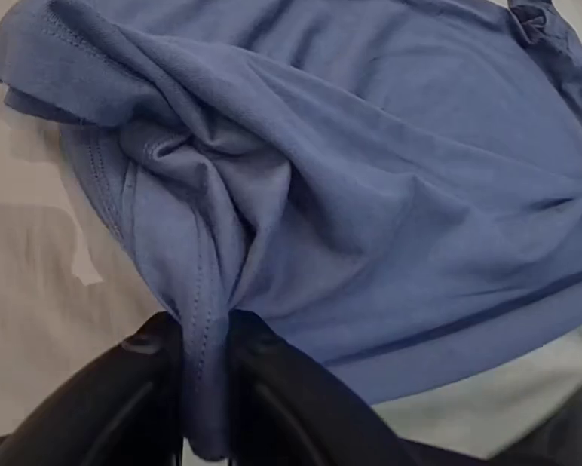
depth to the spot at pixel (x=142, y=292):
0.170 meters
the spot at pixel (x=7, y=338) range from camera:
0.140 meters
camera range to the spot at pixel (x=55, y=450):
0.056 meters
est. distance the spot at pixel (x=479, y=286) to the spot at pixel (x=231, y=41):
0.196 meters
